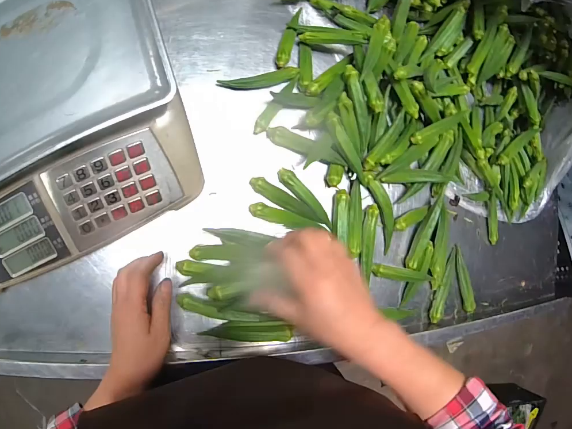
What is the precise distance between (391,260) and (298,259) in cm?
21.5

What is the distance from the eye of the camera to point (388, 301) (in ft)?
1.59

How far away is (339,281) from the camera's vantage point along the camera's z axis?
315mm

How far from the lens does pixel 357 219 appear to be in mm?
454

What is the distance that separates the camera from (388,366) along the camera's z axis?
0.29m

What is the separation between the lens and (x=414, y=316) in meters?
0.49

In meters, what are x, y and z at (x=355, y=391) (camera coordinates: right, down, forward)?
(0.057, 0.146, 0.264)

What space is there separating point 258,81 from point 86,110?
21.0 centimetres

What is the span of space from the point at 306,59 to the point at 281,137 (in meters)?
0.12

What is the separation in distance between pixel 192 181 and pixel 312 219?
155mm

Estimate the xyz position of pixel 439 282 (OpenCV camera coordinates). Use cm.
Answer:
(23.0, 10.0, 49.1)

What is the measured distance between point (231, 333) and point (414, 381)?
21.8cm

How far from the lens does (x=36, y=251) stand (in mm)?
326

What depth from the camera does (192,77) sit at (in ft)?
1.38

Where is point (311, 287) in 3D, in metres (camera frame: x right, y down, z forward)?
(0.023, 0.066, 0.314)

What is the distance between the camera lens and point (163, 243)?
1.525 feet

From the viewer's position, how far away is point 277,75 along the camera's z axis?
424 millimetres

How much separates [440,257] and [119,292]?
1.404 feet
